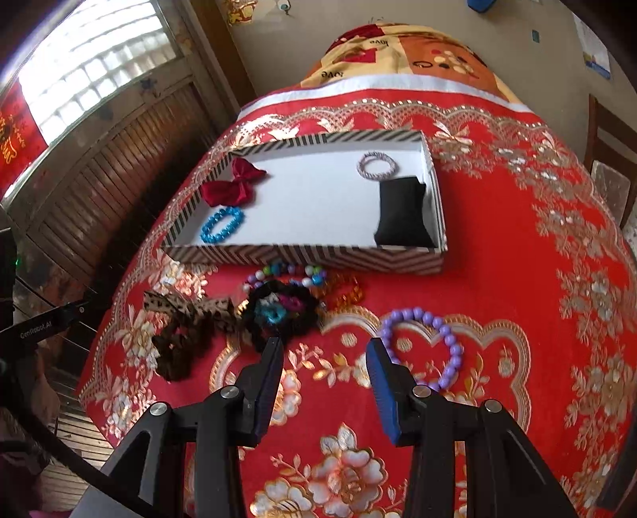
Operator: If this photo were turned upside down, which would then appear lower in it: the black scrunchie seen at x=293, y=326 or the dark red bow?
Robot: the dark red bow
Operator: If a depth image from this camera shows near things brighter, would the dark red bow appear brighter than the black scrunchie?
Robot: no
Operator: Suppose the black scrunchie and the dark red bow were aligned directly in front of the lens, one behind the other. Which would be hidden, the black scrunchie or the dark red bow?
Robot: the dark red bow
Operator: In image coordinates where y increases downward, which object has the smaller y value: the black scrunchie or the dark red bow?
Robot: the dark red bow
